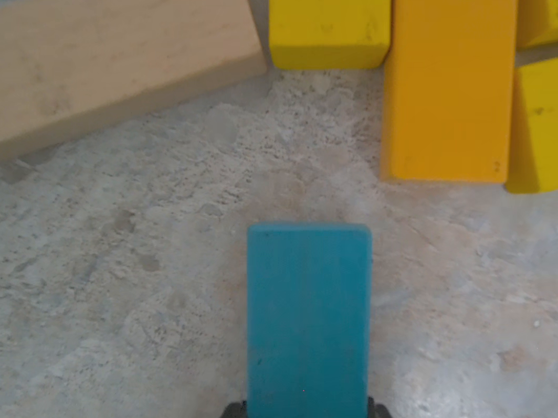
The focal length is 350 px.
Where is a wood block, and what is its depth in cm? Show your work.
Position in the image: (448, 87)
Endpoints: (394, 29), (514, 36)
Size in the image = √((514 - 394)² + (36 - 29)²) = 120 px
Real size ≈ 2.7 cm
Distance from the camera = focal length × real size / size in the image = 350 × 2.7 / 120 = 7.9 cm
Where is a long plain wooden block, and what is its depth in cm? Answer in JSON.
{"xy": [143, 35], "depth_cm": 8.0}
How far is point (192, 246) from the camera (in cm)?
9.4
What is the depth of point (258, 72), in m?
0.089
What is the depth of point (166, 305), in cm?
9.5
